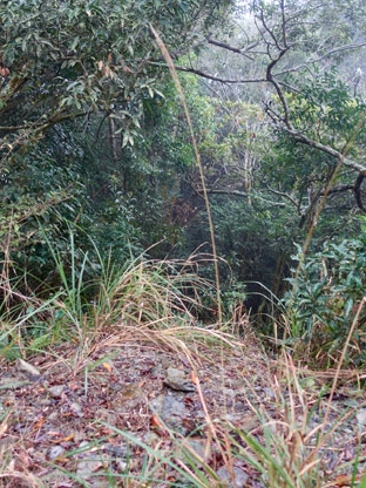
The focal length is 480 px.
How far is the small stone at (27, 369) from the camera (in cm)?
193.4
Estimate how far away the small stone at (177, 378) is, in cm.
184.7
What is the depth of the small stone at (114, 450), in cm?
144.3
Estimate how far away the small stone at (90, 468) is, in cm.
137.4
